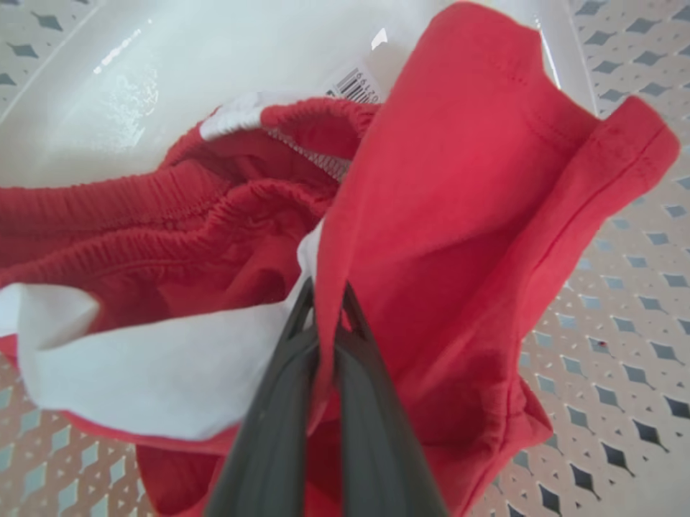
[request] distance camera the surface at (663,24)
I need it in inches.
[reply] 4.6
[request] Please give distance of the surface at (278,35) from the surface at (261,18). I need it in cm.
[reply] 0.9
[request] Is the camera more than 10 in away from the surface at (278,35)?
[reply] No
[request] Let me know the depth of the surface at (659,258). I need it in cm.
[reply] 14.3
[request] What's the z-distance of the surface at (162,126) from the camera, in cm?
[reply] 14.2
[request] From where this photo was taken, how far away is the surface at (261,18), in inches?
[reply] 5.3
